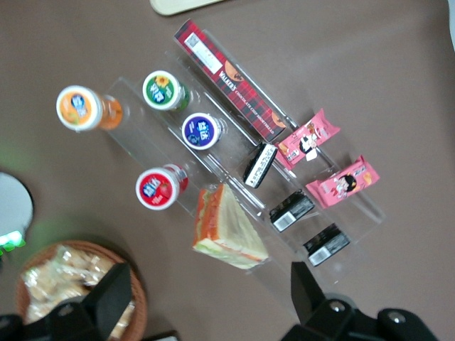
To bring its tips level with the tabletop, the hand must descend 42.9 cm.
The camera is 57.5 cm above the tabletop.
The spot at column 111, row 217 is 0.0 cm above the tabletop.
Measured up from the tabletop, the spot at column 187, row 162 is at 13.9 cm.
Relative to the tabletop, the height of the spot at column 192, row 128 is 17.0 cm.
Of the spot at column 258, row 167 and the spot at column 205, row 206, the spot at column 205, row 206 is higher.
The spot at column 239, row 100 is 11.1 cm above the tabletop.
